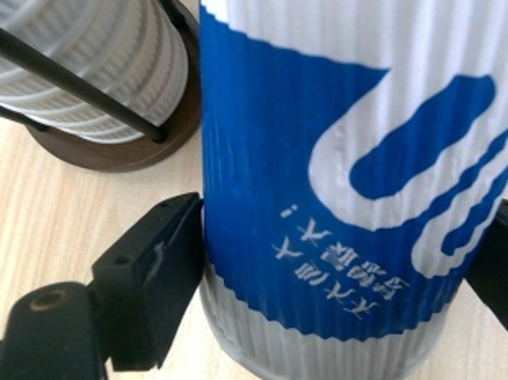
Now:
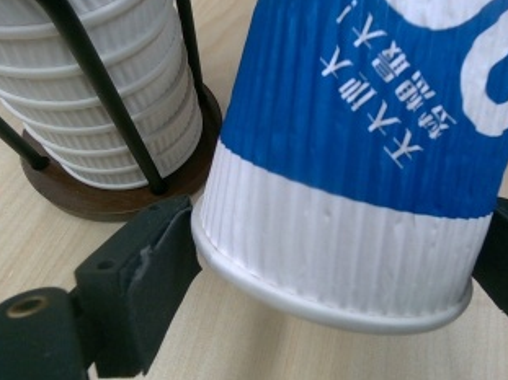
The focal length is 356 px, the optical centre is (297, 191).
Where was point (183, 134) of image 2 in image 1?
[168, 79]
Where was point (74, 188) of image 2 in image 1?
[81, 146]
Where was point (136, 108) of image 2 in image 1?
[109, 78]
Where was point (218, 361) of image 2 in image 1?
hidden
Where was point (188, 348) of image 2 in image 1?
hidden
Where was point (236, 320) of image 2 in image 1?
hidden
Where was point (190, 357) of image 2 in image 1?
hidden
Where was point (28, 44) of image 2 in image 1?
out of view
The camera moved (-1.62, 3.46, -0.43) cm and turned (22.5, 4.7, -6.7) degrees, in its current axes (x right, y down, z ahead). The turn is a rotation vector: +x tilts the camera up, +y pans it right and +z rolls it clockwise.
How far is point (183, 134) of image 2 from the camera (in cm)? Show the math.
Match in image 1: (168, 79)
Lens distortion: small
Without the rotation = (168, 79) rotated by (-22.5, -4.7, 6.7) degrees = (147, 205)
Shift in y = 205 - 134 = 71 px
Pixels from centre = 205 - 191 = 14 px
Depth = (focal length · move down - pixels from centre · move ahead) / shift = (356 · 3.46 - 14 · (-0.43)) / 71 = (1231.76 - (-6.02)) / 71 = 1237.78 / 71 = 17.4 cm
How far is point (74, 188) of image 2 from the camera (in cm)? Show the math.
Match in image 1: (81, 146)
Lens distortion: small
Without the rotation = (81, 146) rotated by (-22.5, -4.7, 6.7) degrees = (34, 260)
Shift in y = 260 - 188 = 72 px
Pixels from centre = 260 - 191 = 69 px
Depth = (focal length · move down - pixels from centre · move ahead) / shift = (356 · 3.46 - 69 · (-0.43)) / 72 = (1231.76 - (-29.67)) / 72 = 1261.43 / 72 = 17.5 cm
